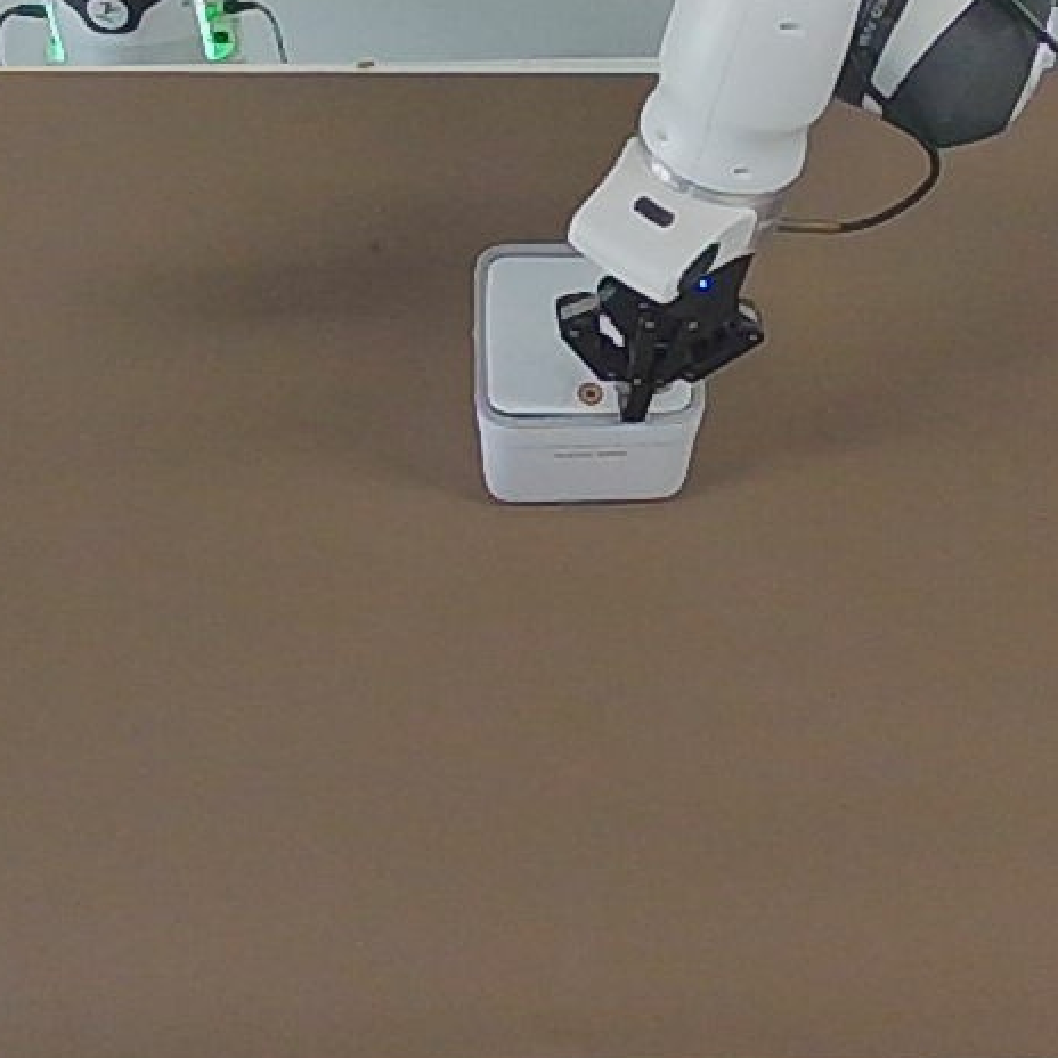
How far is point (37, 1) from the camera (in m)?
1.343
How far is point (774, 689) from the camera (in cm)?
91.9
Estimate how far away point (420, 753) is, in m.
0.887
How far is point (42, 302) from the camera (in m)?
1.089
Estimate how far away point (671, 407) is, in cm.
90.1
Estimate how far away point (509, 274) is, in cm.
96.1
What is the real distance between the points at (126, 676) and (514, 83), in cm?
60.7
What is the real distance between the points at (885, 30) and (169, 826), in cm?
62.7
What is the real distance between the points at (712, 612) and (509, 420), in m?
0.197
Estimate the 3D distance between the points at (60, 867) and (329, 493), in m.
0.294
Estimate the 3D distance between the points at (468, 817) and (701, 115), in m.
0.463
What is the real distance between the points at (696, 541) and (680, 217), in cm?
34.3
